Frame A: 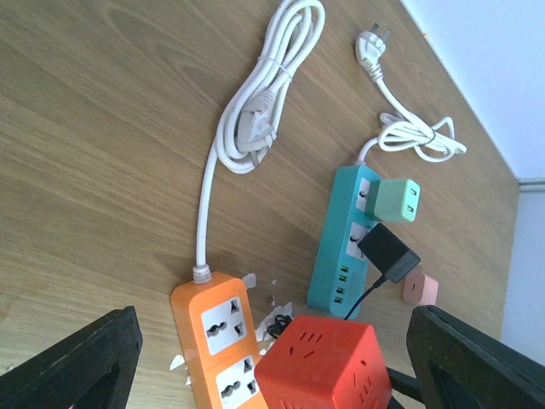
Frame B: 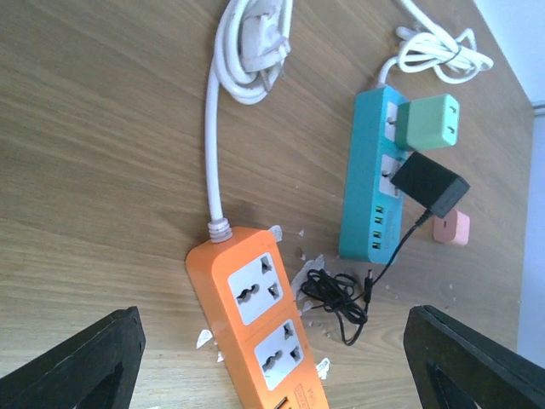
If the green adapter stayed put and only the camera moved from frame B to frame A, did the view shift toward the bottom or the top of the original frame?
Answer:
the top
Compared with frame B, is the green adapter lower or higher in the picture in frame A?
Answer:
lower
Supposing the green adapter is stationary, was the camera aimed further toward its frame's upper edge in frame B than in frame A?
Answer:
no
